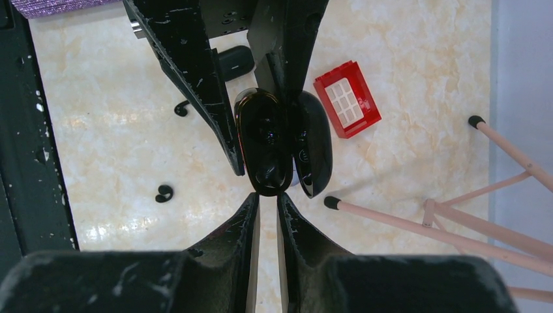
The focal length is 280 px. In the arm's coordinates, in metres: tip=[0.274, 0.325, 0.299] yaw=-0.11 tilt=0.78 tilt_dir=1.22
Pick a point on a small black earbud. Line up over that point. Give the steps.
Small black earbud: at (164, 197)
Going straight down, the gripper lands at: (269, 197)
Error right in the image ≈ -0.092 m
Error up in the image ≈ -0.066 m
Image right, in the arm's axes = (cos(yaw), sin(yaw)) = (cos(-0.11), sin(-0.11)) = (0.994, -0.110)
Image up, in the arm's axes = (-sin(yaw), cos(yaw)) = (0.110, 0.994)
Move = error right × image right + error up × image up = -0.092 × (0.994, -0.110) + (-0.066) × (0.110, 0.994) = (-0.099, -0.055) m
Goal = tip + move = (0.274, 0.325) + (-0.099, -0.055) = (0.175, 0.270) m
Length of the move = √((-0.099)² + (-0.055)²) = 0.113 m
Already lined up (within 0.02 m)? 0.113 ≥ 0.02, so no
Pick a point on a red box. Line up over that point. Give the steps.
Red box: at (340, 86)
Going straight down, the gripper lands at: (269, 197)
Error right in the image ≈ 0.176 m
Error up in the image ≈ 0.102 m
Image right, in the arm's axes = (cos(yaw), sin(yaw)) = (cos(-0.11), sin(-0.11)) = (0.994, -0.110)
Image up, in the arm's axes = (-sin(yaw), cos(yaw)) = (0.110, 0.994)
Move = error right × image right + error up × image up = 0.176 × (0.994, -0.110) + 0.102 × (0.110, 0.994) = (0.186, 0.082) m
Goal = tip + move = (0.274, 0.325) + (0.186, 0.082) = (0.460, 0.407) m
Length of the move = √(0.186² + 0.082²) = 0.203 m
Already lined up (within 0.02 m)? 0.203 ≥ 0.02, so no
